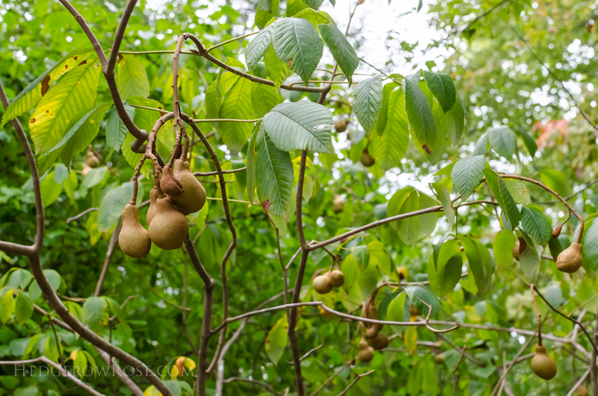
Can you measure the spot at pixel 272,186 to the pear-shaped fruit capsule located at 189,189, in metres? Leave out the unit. 0.107
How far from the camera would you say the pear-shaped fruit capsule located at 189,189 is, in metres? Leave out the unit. 0.642
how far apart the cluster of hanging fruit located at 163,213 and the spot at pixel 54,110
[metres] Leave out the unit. 0.308
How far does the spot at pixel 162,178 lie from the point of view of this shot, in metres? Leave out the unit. 0.620
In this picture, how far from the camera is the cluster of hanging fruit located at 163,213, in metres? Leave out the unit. 0.626
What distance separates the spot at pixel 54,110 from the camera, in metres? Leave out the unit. 0.826
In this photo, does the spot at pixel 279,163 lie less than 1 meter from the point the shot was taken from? Yep
